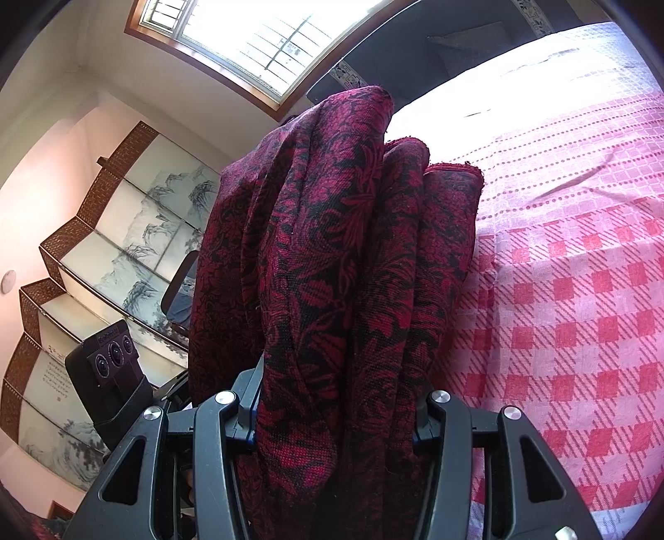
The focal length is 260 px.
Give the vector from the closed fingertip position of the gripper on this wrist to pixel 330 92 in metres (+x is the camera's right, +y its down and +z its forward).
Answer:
(-0.003, -1.028, 0.925)

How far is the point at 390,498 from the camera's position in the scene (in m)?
0.072

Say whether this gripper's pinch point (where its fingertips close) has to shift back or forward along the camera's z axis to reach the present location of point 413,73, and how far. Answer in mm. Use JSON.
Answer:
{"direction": "forward", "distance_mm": 657}

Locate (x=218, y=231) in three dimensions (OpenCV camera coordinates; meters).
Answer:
(-0.055, -0.026, 0.116)

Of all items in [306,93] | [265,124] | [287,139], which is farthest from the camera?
[265,124]

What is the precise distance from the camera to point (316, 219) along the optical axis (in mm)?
71

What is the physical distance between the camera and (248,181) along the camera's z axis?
109mm

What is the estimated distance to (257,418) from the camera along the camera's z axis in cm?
7.2

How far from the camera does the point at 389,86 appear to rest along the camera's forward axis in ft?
2.948

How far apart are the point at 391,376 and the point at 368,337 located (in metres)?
0.014

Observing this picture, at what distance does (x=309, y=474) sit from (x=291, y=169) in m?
0.104

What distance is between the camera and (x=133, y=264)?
66.15 inches

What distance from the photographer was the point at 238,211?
112 mm

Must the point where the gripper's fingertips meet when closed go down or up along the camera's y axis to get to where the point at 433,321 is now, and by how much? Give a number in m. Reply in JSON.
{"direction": "up", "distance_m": 0.024}

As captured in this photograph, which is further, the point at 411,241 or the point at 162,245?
the point at 162,245

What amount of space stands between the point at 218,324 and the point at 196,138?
7.733 ft

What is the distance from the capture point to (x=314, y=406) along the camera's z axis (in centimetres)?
7.0

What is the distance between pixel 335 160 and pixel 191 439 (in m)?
0.100

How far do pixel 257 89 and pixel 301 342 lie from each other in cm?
204.2

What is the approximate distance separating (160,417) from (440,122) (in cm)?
37.2

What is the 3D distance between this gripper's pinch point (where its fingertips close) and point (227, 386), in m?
0.066

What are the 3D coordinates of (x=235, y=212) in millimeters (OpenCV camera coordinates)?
(-45, -34, 112)

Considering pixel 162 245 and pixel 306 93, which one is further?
pixel 162 245

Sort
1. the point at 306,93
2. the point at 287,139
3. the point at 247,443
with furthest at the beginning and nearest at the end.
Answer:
the point at 306,93, the point at 287,139, the point at 247,443

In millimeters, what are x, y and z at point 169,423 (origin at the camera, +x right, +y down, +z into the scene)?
(-54, 47, 64)

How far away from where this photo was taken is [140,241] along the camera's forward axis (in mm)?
1693
